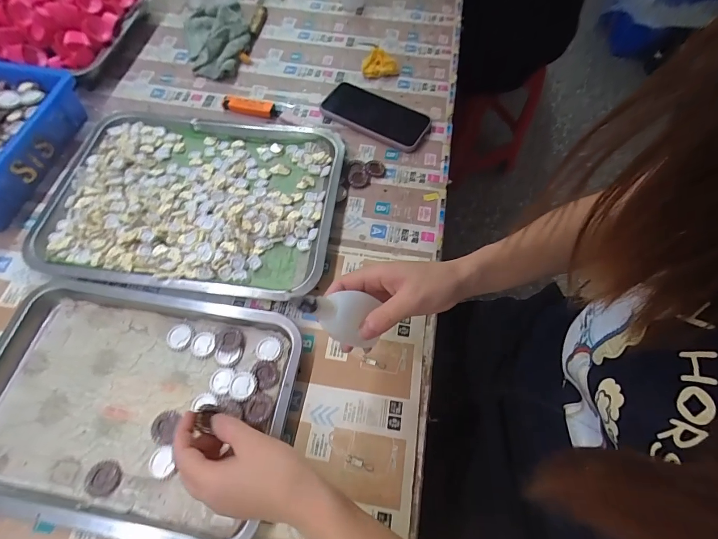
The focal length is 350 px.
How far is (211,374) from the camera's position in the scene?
14.44 inches

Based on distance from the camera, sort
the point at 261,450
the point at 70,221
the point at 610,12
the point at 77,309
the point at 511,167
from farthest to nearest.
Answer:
1. the point at 610,12
2. the point at 511,167
3. the point at 70,221
4. the point at 77,309
5. the point at 261,450

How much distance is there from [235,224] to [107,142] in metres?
0.252

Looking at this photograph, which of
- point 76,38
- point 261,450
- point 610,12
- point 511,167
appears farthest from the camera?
point 610,12

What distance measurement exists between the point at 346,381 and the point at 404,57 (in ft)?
1.816

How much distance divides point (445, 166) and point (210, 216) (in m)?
0.325

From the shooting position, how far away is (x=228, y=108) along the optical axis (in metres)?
0.543

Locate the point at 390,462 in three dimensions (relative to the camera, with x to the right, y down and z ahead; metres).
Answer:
(0.029, 0.183, 0.335)

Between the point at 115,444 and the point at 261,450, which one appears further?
the point at 115,444

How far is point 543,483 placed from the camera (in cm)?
46.1

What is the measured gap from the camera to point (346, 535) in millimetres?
241

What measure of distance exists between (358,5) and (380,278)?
2.084 feet

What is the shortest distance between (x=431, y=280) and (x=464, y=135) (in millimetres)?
1225

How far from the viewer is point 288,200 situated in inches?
18.21

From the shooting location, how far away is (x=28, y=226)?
0.454m

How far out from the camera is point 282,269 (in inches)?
16.61

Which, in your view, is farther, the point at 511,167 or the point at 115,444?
the point at 511,167

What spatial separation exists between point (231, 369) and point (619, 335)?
340 millimetres

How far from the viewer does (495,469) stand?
1.593 ft

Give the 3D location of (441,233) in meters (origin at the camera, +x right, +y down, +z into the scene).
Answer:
(0.105, -0.046, 0.455)

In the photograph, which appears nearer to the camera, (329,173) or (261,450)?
(261,450)

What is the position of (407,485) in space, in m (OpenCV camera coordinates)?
(0.045, 0.200, 0.328)

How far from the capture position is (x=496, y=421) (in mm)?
504
